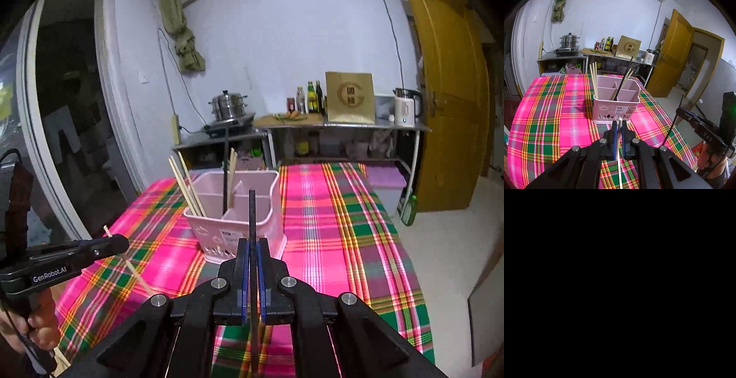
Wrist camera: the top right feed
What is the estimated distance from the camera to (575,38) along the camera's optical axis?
3.026ft

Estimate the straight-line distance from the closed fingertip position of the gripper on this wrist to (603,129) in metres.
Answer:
0.183

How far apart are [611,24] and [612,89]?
57.10 inches

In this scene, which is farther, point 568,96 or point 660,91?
point 660,91

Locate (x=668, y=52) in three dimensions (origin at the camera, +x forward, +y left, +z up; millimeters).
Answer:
(1245, -880, 828)

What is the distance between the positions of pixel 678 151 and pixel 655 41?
6.134 ft

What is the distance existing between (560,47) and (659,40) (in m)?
1.820

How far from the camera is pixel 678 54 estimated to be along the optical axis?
1.302 meters

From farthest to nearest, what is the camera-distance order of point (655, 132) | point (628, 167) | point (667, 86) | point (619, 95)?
point (667, 86)
point (655, 132)
point (619, 95)
point (628, 167)

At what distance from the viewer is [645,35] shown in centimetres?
131.3

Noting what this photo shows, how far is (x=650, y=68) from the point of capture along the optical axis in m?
1.333

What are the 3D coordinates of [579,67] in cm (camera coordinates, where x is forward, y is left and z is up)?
(106.3, 52.5, 43.4)

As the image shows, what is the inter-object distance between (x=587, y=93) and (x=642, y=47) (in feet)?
5.110

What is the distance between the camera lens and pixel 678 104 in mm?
2031

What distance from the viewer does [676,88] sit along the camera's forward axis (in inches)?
118.79

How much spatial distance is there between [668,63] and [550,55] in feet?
6.589

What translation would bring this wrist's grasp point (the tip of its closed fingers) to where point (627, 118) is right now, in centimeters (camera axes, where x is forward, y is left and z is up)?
(19.5, -3.2, -3.5)

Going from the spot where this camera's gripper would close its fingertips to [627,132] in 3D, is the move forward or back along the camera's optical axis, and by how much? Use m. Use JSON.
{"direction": "back", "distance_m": 0.037}

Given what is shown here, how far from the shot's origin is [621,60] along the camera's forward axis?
4.769 ft

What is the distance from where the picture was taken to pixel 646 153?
6.1 cm

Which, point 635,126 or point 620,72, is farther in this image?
point 620,72

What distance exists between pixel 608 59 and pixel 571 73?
655mm

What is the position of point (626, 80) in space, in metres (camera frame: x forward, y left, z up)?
(0.262, -0.023, 0.057)

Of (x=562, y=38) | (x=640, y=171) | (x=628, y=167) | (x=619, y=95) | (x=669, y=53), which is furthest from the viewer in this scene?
(x=669, y=53)

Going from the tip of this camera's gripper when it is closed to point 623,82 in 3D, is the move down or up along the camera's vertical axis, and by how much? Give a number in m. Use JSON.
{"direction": "up", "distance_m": 0.087}

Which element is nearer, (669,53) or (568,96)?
(568,96)

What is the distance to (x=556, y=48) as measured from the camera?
3.464 ft
